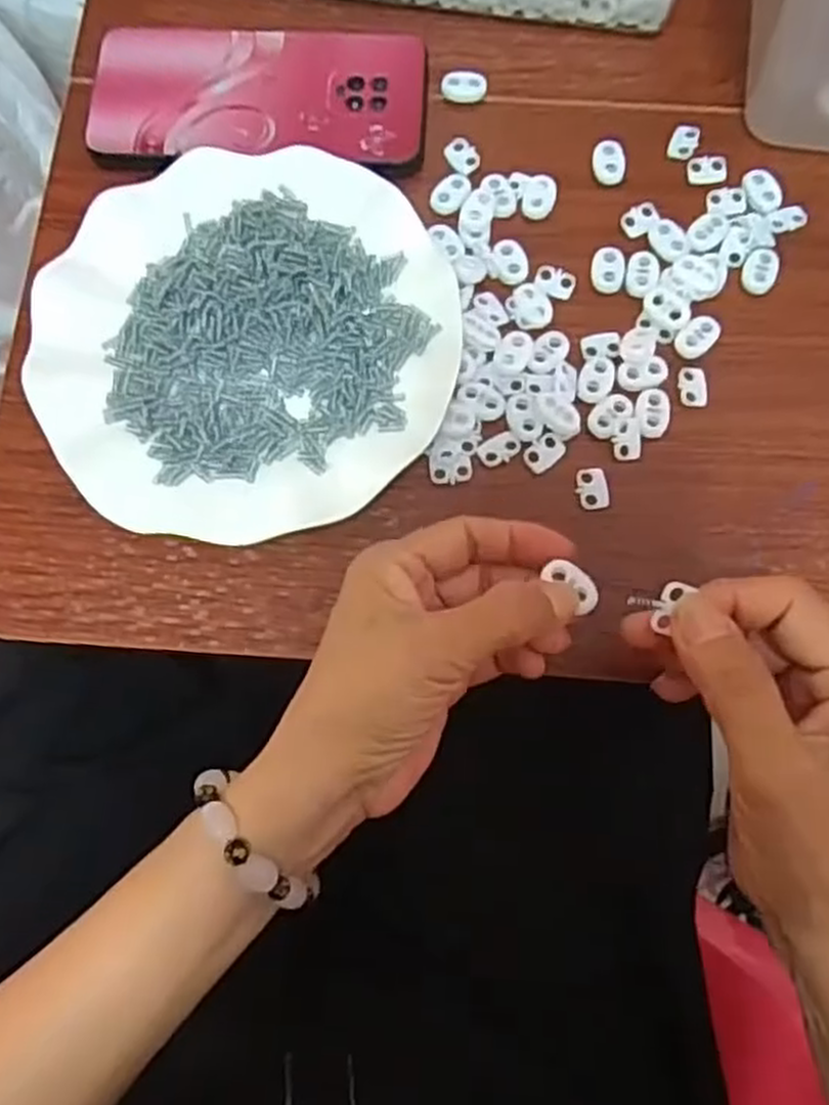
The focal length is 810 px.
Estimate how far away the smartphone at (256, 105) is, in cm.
40.3
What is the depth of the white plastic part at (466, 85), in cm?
41.0
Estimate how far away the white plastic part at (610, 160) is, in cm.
39.7
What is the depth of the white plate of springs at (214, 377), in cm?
36.4
